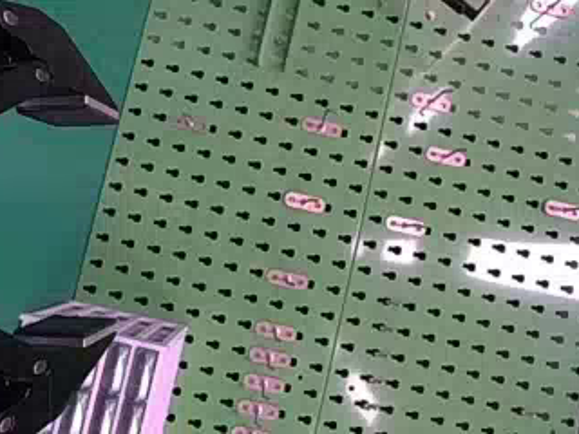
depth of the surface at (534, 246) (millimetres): 762
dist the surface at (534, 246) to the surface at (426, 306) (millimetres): 245
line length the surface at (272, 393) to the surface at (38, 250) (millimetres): 469
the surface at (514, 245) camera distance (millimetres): 761
